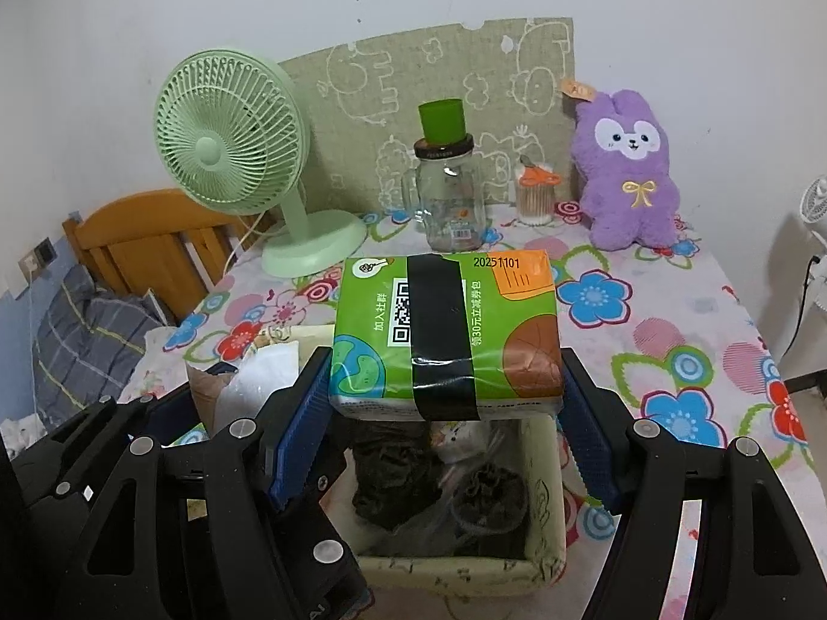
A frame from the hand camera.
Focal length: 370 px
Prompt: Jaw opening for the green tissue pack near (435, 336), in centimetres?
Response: 6.7 cm

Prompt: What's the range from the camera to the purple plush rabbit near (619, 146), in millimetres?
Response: 404 mm

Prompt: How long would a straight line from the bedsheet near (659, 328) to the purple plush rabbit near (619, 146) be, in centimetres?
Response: 22.6 cm

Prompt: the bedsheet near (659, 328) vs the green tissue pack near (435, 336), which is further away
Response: The bedsheet

